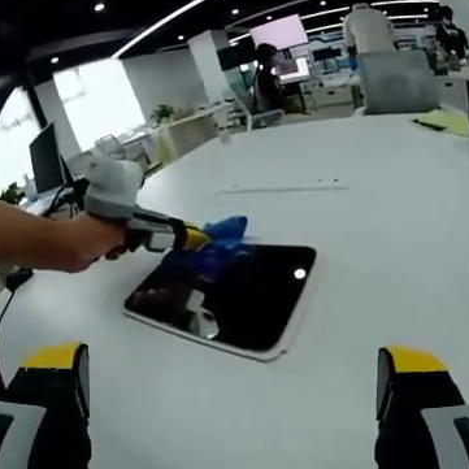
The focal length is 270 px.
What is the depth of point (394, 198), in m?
0.357
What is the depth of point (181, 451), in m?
0.159
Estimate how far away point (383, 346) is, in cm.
18.2
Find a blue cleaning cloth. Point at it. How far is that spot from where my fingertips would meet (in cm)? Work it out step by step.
Where the fingertips would meet: at (244, 339), depth ≈ 12.8 cm
Blue cleaning cloth: at (225, 246), depth ≈ 38.1 cm
Forward = object depth - fingertip depth = 38.1 - 12.8 = 25.3 cm
Right of the fingertips ≈ -0.6 cm
Down from the fingertips ≈ -3.0 cm
Straight-line distance = √(forward² + right² + down²) = √(25.3² + (-0.6)² + (-3.0)²) = 25.5 cm
